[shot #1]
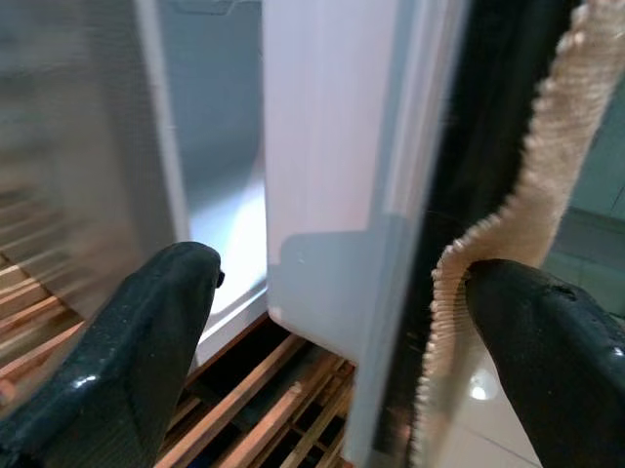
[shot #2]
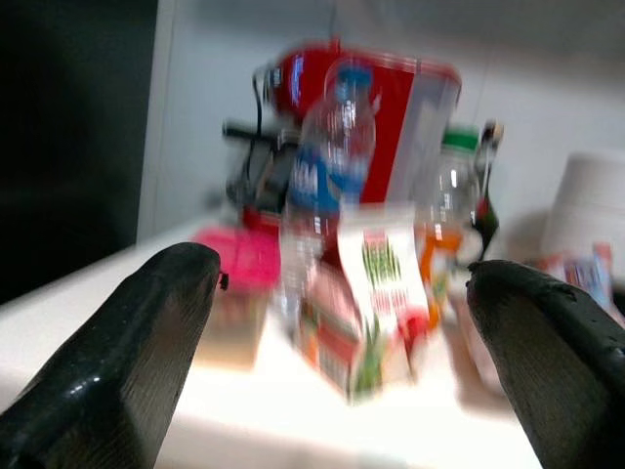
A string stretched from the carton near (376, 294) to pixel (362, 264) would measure 2.1 centimeters.
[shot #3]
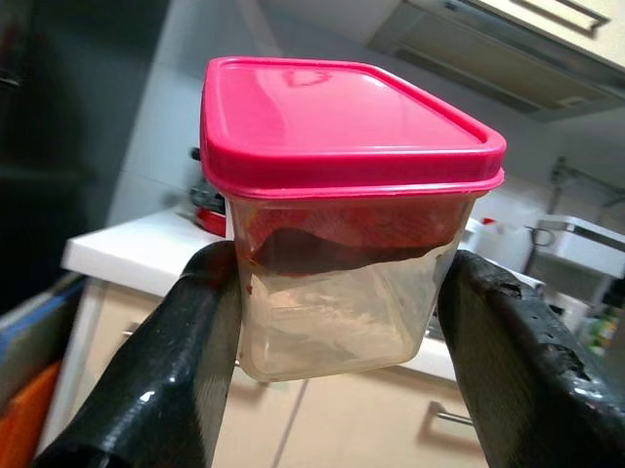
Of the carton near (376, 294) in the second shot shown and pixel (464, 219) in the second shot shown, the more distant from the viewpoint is pixel (464, 219) in the second shot shown.
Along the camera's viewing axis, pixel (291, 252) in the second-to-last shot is 33.7 centimeters out.
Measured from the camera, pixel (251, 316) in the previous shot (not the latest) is 24.9 centimeters away.
